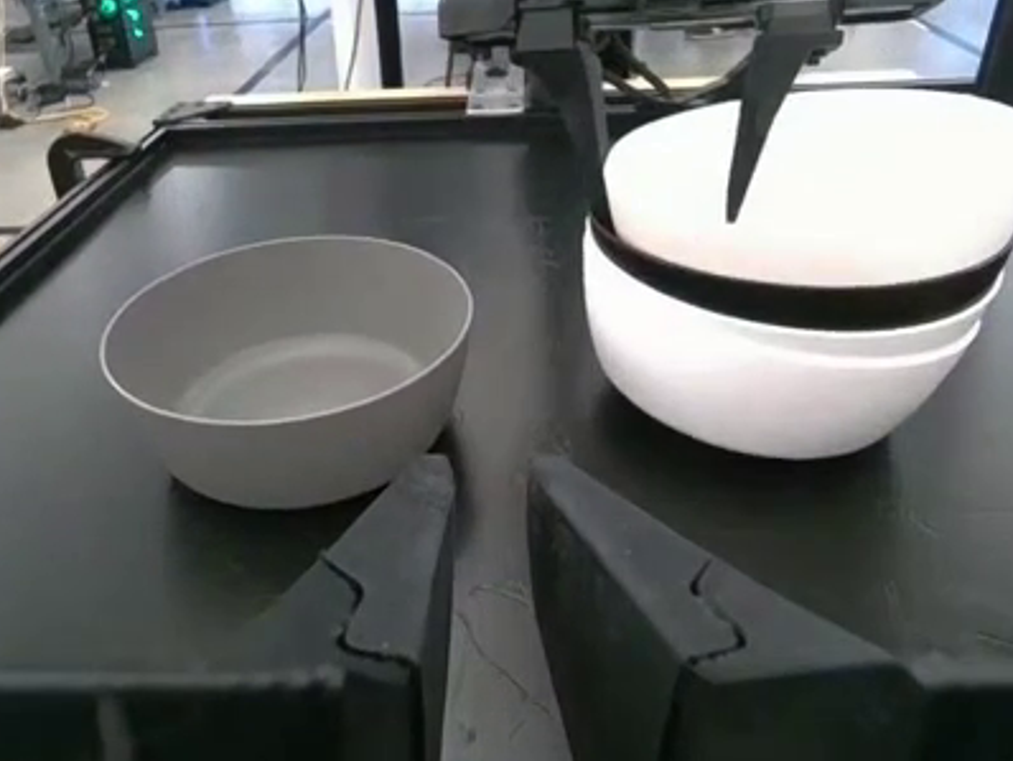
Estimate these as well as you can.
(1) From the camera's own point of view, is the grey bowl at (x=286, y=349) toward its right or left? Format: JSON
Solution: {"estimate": "left"}
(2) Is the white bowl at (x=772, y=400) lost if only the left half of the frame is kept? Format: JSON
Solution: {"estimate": "yes"}
